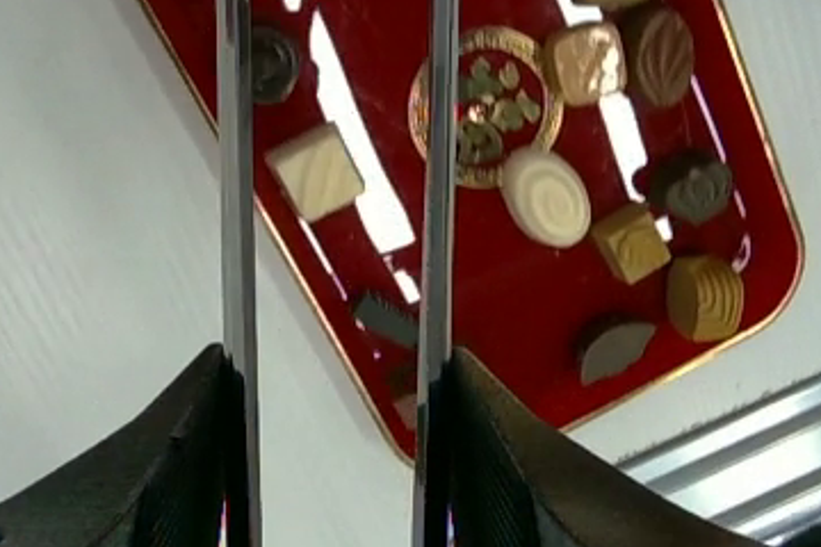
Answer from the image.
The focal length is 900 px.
**Could you tell me how long the white chocolate located at (548,201) is in the real world? Answer in centimeters. Tell me briefly.**
around 3.8cm

**Let's figure out how wide the white chocolate located at (548,201) is. Answer in centimeters. Tell me briefly.**
About 2.7cm.

**How far is the white chocolate located at (548,201) from where the picture was taken? Answer in centimeters. Answer in a sentence.**
The white chocolate located at (548,201) sits about 31.0cm away.

